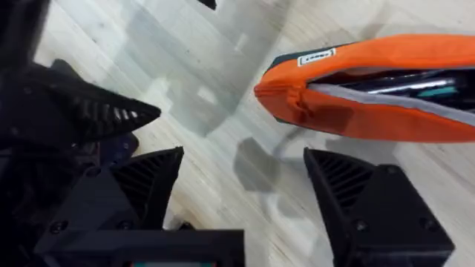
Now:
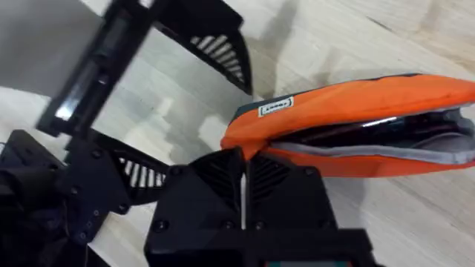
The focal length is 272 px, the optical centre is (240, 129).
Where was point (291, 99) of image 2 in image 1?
[333, 50]
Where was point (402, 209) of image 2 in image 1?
[430, 180]
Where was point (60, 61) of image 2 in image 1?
out of view
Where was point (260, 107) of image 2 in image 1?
[300, 58]
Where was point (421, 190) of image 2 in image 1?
[454, 164]
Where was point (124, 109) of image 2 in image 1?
[160, 49]
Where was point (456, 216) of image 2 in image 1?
out of view
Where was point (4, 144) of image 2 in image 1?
hidden
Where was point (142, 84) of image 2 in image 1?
[180, 25]
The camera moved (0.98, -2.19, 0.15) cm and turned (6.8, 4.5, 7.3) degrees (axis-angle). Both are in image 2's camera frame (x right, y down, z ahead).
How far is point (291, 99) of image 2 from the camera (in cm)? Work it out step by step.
In image 1: (333, 50)
Lens distortion: small
With the camera's turn undone = (333, 50) rotated by (-6.8, -4.5, -7.3) degrees = (299, 76)
Disparity in y = 76 − 99 = -23 px
Pixels from centre = 76 − 129 = -53 px
Depth = (focal length × move down − pixels from centre × move ahead) ÷ disparity = (272 × (-2.19) − (-53) × 0.15) ÷ (-23) = (-595.68 − (-7.95)) ÷ (-23) = -587.73 ÷ (-23) = 25.6 cm
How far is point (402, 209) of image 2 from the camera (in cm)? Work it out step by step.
In image 1: (430, 180)
Lens distortion: small
With the camera's turn undone = (430, 180) rotated by (-6.8, -4.5, -7.3) degrees = (411, 188)
Disparity in y = 188 − 209 = -21 px
Pixels from centre = 188 − 129 = 59 px
Depth = (focal length × move down − pixels from centre × move ahead) ÷ disparity = (272 × (-2.19) − 59 × 0.15) ÷ (-21) = (-595.68 − 8.85) ÷ (-21) = -604.53 ÷ (-21) = 28.8 cm
